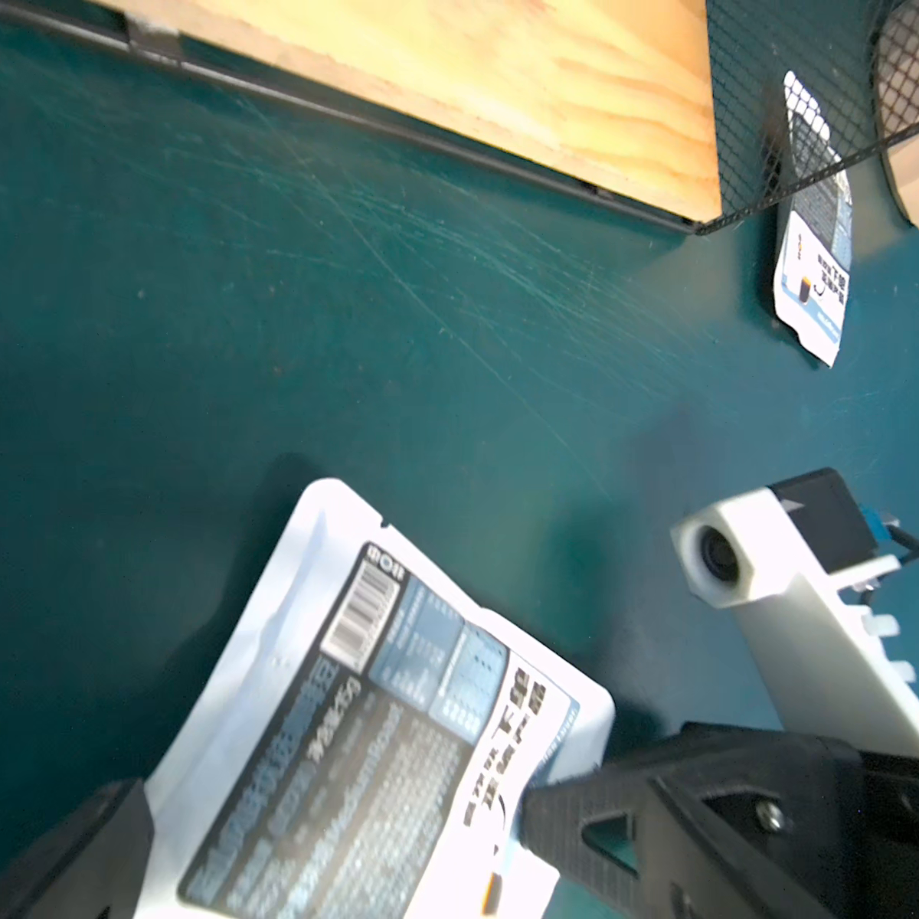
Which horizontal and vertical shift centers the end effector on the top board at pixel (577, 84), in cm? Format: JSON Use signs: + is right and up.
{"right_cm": 5.8, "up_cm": 12.0}
